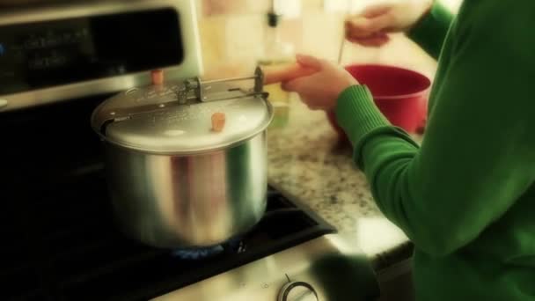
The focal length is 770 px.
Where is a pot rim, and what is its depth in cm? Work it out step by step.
Position in the image: (199, 150)
Opposite edges: (100, 139), (266, 128)
Apparent size = sqrt((266 - 100)^2 + (139 - 128)^2) = 166 px
Actual size: about 22.2 cm
Depth = focal length * actual size / apparent size = 770 * 22.2 / 166 = 103.0 cm
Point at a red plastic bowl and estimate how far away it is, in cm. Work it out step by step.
Position in the image: (392, 94)
Opposite edges: (346, 69), (426, 103)
Apparent size = sqrt((426 - 346)^2 + (103 - 69)^2) = 87 px
Actual size: about 17.7 cm
Depth = focal length * actual size / apparent size = 770 * 17.7 / 87 = 156.7 cm
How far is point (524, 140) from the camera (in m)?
0.901
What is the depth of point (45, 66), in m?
1.219
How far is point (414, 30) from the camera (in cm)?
137.2
